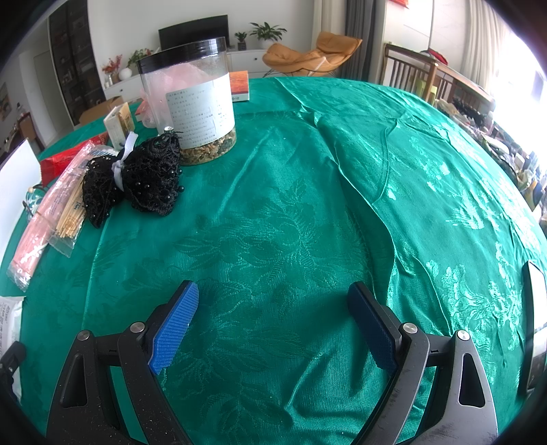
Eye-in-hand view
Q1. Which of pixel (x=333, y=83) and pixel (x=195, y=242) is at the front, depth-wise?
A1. Pixel (x=195, y=242).

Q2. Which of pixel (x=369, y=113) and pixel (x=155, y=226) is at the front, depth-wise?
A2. Pixel (x=155, y=226).

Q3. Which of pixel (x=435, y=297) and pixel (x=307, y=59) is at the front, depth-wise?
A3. Pixel (x=435, y=297).

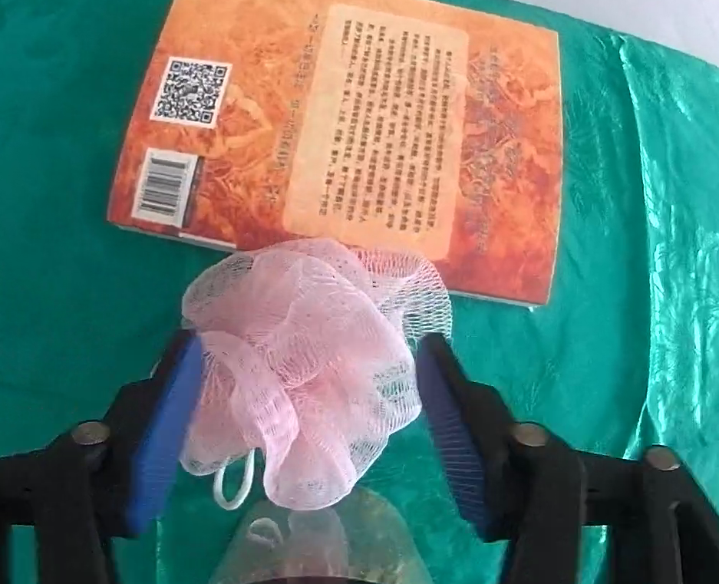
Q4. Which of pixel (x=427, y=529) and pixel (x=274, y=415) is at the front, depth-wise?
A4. Pixel (x=274, y=415).

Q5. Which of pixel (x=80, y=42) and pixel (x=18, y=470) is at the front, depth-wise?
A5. Pixel (x=18, y=470).

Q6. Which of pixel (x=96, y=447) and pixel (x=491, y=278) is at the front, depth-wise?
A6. Pixel (x=96, y=447).

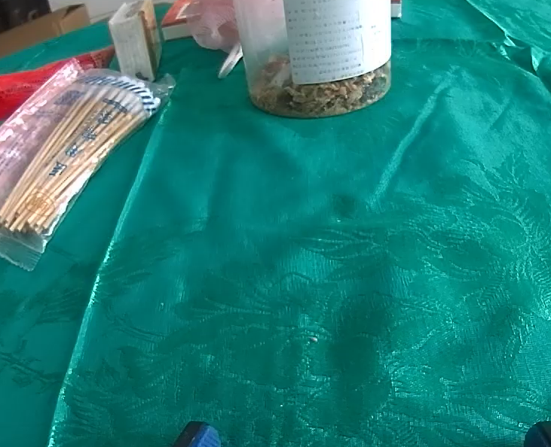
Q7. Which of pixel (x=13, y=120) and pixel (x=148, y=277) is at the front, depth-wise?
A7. Pixel (x=148, y=277).

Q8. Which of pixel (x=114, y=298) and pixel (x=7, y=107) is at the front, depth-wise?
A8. Pixel (x=114, y=298).

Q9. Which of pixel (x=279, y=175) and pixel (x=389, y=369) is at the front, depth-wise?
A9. Pixel (x=389, y=369).

